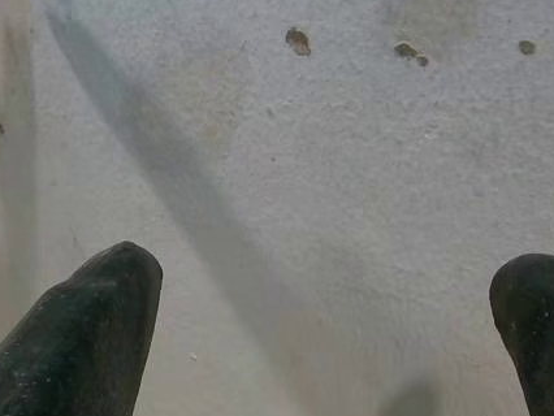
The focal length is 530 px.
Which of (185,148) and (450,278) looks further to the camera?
(185,148)

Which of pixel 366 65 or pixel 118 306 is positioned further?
pixel 366 65

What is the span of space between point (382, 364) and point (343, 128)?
0.269 feet

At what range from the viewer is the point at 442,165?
13.8cm

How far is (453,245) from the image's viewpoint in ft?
0.470

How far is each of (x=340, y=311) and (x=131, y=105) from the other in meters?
0.119

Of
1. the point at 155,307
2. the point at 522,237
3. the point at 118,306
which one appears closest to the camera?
the point at 118,306

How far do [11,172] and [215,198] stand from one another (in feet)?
0.643

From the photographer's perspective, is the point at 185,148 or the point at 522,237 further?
the point at 185,148

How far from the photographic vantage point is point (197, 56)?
184mm

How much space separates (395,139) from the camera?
0.144 metres

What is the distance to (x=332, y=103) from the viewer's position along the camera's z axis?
15.4 cm

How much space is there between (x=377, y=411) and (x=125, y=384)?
13.3 centimetres

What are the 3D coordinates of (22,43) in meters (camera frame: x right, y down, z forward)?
(-0.125, -0.081, 0.264)

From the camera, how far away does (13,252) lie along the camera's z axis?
39.4 centimetres

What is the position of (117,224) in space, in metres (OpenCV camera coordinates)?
(-0.081, 0.008, 0.266)

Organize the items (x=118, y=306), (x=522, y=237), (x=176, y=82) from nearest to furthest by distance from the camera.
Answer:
(x=118, y=306) < (x=522, y=237) < (x=176, y=82)

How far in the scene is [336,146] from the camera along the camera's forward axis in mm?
158

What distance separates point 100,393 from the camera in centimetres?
6.9

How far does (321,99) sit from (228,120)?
4.2cm

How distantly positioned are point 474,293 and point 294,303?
0.240 ft

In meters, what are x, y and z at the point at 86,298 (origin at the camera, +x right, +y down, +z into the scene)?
(-0.027, 0.013, 0.073)

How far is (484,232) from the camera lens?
13.6 centimetres
